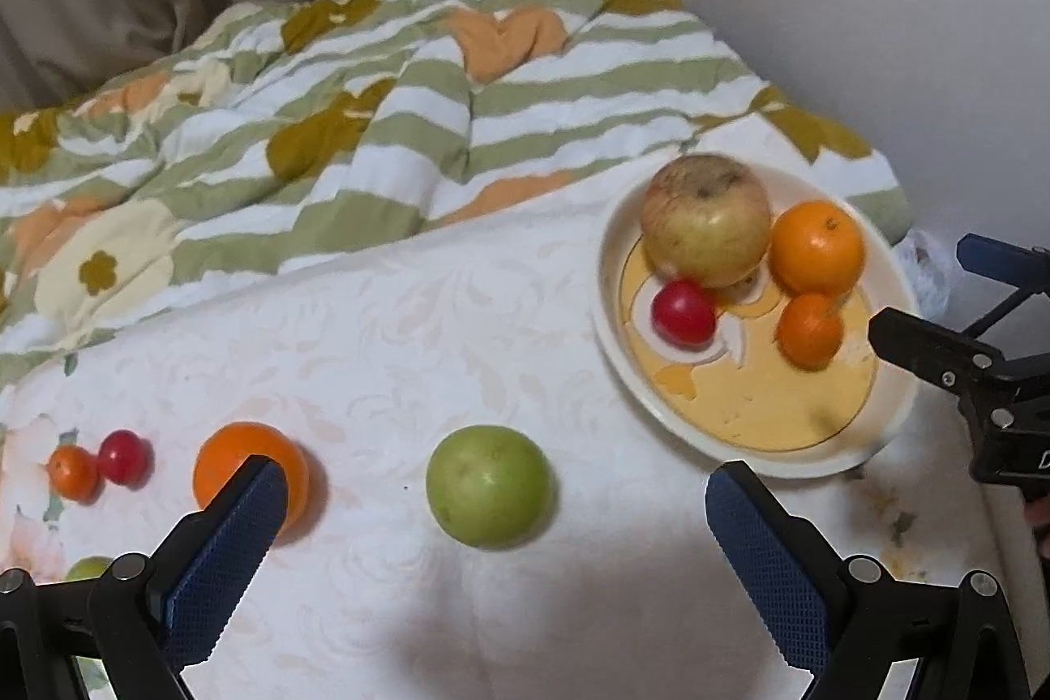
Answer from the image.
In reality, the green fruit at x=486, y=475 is 2 inches wide.
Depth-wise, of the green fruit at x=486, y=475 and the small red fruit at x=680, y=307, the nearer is the green fruit.
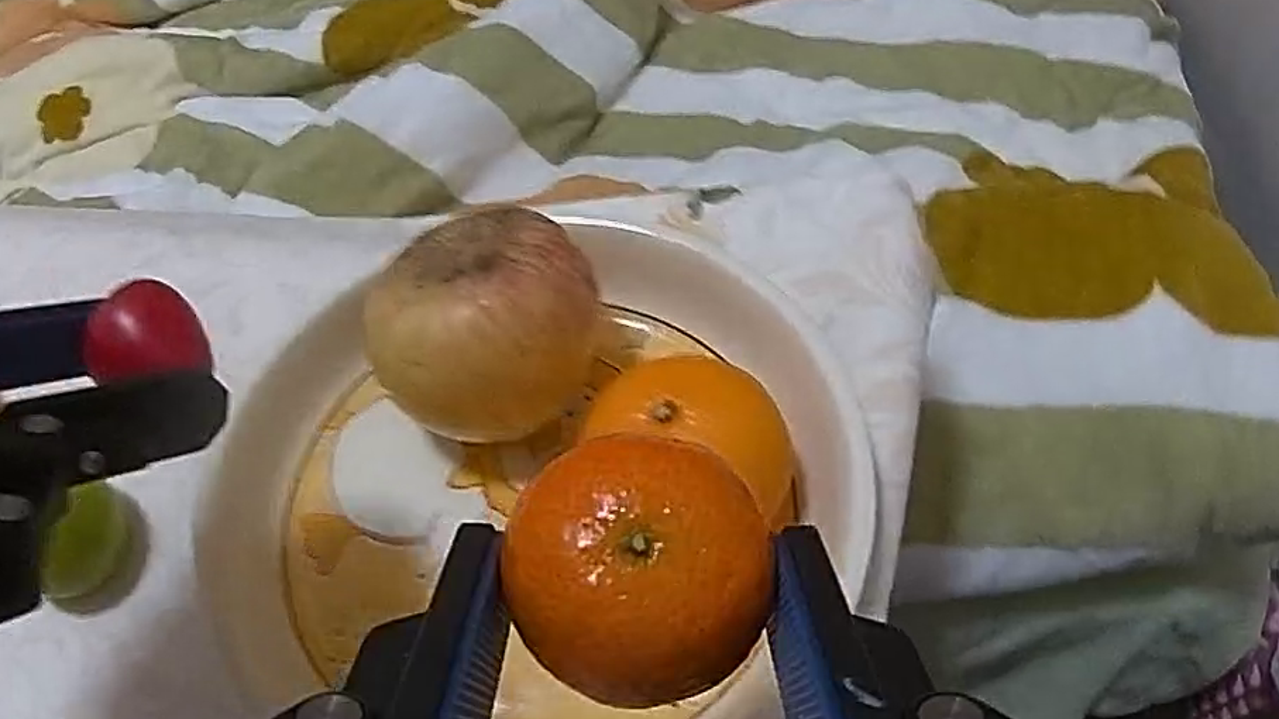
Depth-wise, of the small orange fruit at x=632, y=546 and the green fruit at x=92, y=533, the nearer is the small orange fruit.
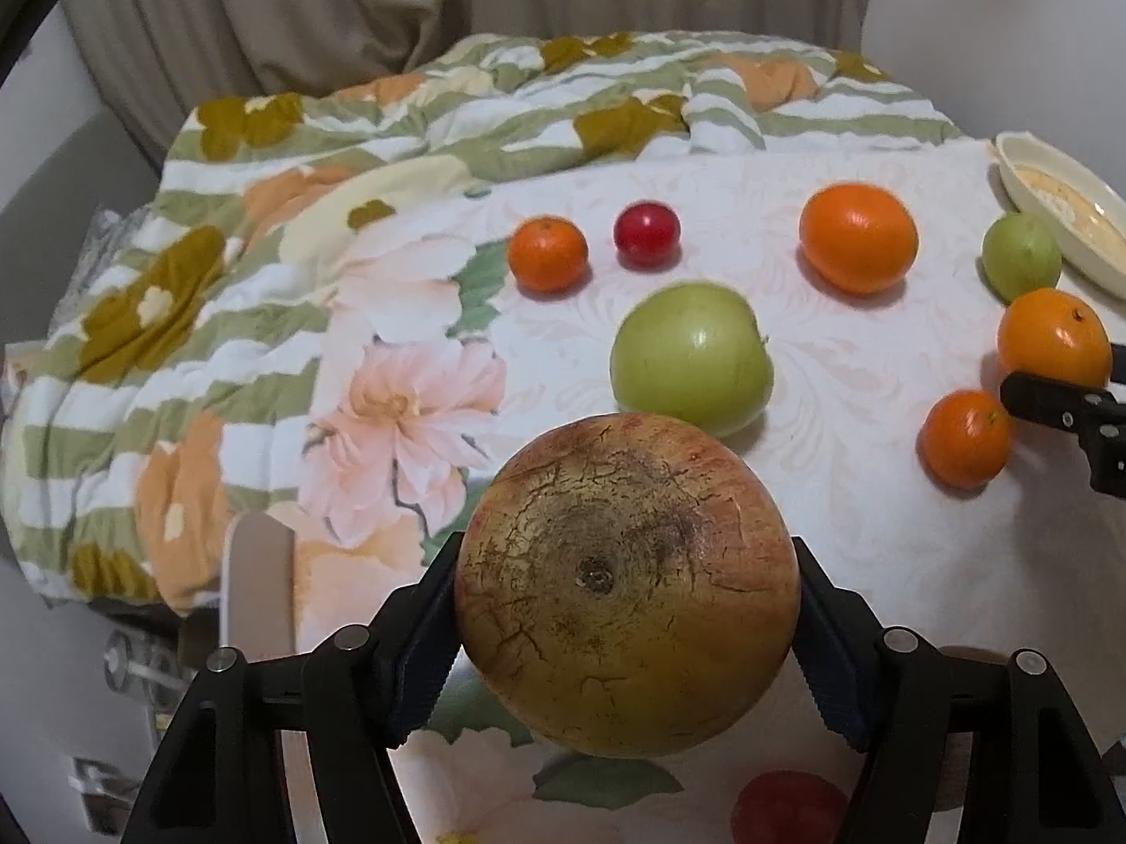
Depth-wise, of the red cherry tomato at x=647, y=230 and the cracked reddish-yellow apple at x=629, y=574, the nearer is the cracked reddish-yellow apple.
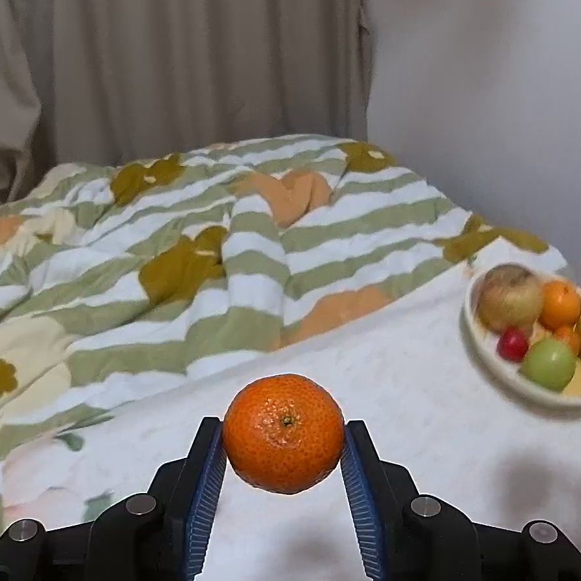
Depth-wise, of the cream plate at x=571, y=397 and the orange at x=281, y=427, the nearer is the orange.
